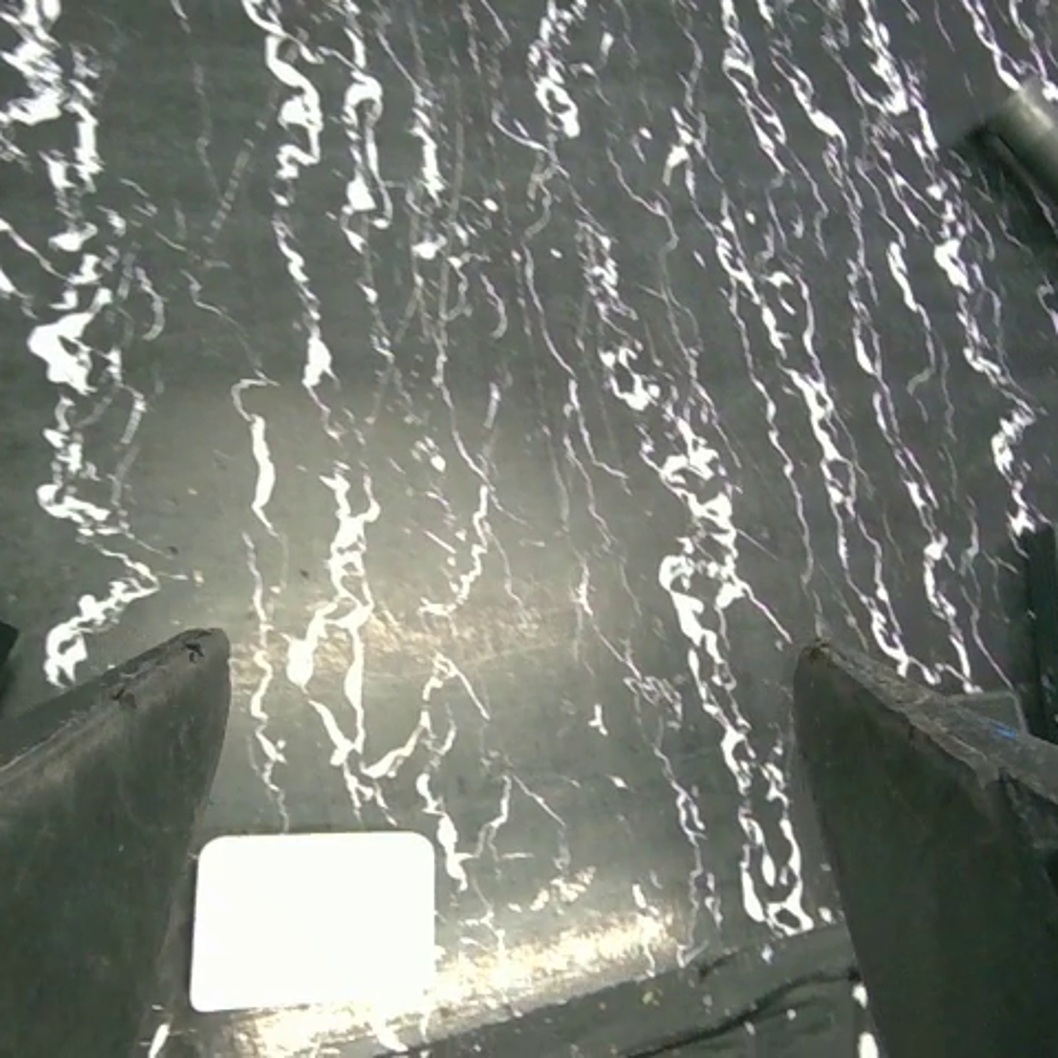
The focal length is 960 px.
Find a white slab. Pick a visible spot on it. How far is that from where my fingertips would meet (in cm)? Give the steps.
Where the fingertips would meet: pixel (507, 652), depth ≈ 14.9 cm
White slab: pixel (316, 902), depth ≈ 42.0 cm
Forward = object depth - fingertip depth = 42.0 - 14.9 = 27.1 cm
Right of the fingertips ≈ -8.9 cm
Down from the fingertips ≈ 14.3 cm
Distance = sqrt(forward^2 + right^2 + down^2) = sqrt(27.1^2 + (-8.9)^2 + 14.3^2) = 31.9 cm
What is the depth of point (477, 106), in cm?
59.4
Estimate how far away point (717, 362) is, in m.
0.60
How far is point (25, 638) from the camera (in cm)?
42.9
